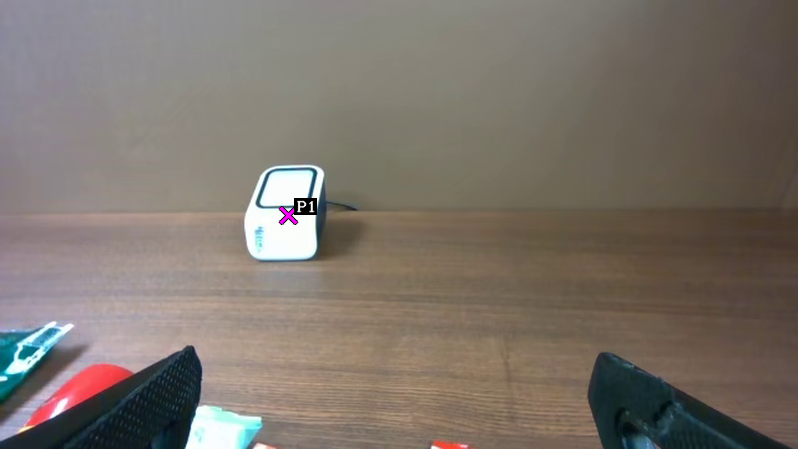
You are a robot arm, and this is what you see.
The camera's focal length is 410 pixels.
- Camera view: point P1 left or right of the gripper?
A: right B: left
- B
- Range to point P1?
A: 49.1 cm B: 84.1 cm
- A
